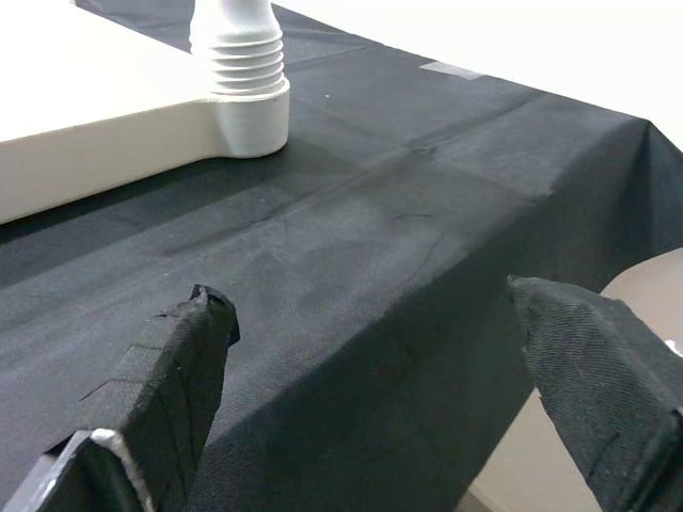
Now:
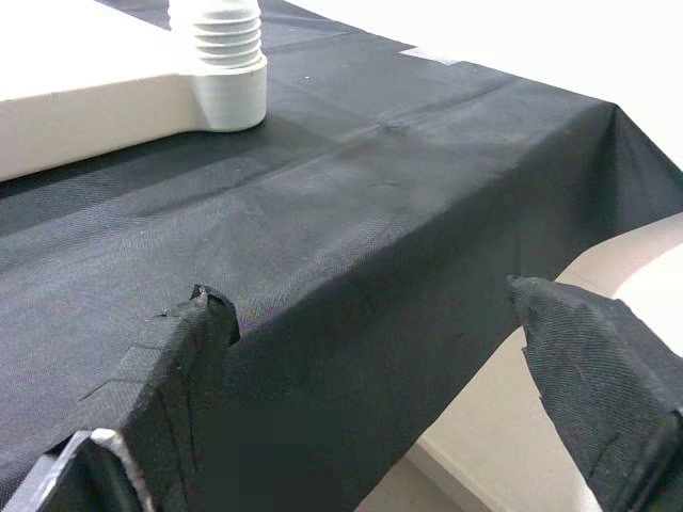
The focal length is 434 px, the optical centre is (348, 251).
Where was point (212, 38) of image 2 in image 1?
[233, 62]
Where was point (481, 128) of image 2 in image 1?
[510, 150]
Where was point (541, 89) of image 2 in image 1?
[569, 104]
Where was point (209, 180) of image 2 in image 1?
[234, 213]
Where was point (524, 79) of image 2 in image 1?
[550, 94]
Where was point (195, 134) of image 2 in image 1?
[218, 161]
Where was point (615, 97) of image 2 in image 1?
[647, 113]
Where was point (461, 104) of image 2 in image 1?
[487, 122]
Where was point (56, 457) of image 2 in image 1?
on the gripper
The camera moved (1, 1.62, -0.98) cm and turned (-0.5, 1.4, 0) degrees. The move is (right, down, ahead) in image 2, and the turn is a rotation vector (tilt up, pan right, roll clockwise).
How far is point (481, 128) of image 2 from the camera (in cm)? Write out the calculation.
Match in image 1: (510, 150)
Lens distortion: small
With the camera's turn undone = (510, 150) rotated by (0.5, -1.4, 0) degrees = (498, 147)
Parallax in y = 147 - 128 = 19 px
Pixels from centre = 147 - 251 = -104 px
Depth = (focal length · move down - pixels from centre · move ahead) / parallax = (434 · 1.62 - (-104) · (-0.98)) / 19 = (703.08 - 101.92) / 19 = 601.16 / 19 = 31.6 cm
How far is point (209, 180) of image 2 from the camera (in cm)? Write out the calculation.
Match in image 1: (234, 213)
Lens distortion: small
With the camera's turn undone = (234, 213) rotated by (0.5, -1.4, 0) degrees = (222, 209)
Parallax in y = 209 - 180 = 29 px
Pixels from centre = 209 - 251 = -42 px
Depth = (focal length · move down - pixels from centre · move ahead) / parallax = (434 · 1.62 - (-42) · (-0.98)) / 29 = (703.08 - 41.16) / 29 = 661.92 / 29 = 22.8 cm
